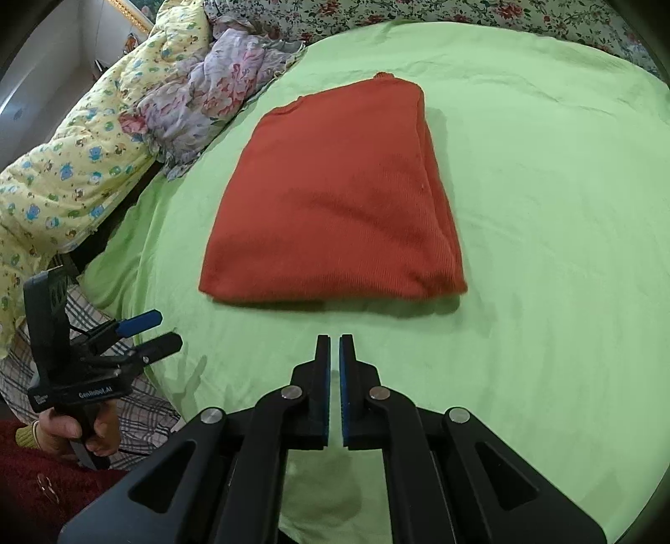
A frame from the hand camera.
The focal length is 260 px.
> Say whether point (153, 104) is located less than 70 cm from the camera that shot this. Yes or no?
Yes.
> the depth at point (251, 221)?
22.4 cm.
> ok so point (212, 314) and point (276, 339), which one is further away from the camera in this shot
Point (212, 314).
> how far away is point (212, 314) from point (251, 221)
11.3 cm.
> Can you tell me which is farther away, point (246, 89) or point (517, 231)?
Point (246, 89).
